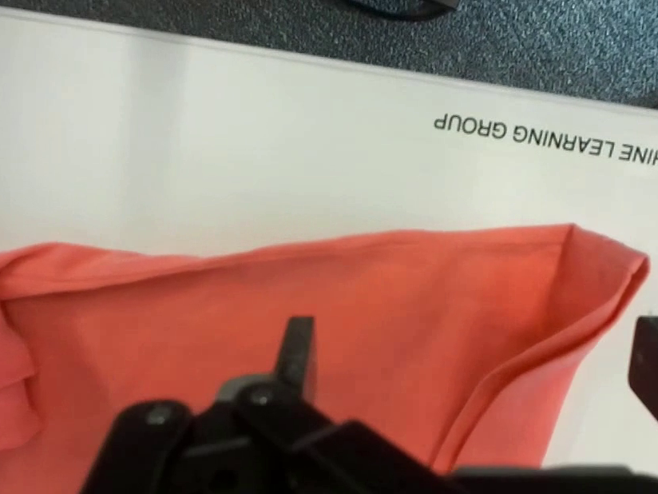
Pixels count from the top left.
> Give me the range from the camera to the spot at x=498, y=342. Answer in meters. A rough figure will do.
Approximately 0.26 meters.
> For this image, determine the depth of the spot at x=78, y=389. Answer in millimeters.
Around 271 millimeters.
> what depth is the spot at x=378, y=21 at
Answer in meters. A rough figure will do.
That's 0.94 meters.
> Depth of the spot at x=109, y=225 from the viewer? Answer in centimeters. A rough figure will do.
It's 26 centimeters away.
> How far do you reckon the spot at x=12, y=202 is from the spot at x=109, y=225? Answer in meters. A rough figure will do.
roughly 0.04 meters
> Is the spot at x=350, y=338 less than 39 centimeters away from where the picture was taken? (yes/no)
Yes.
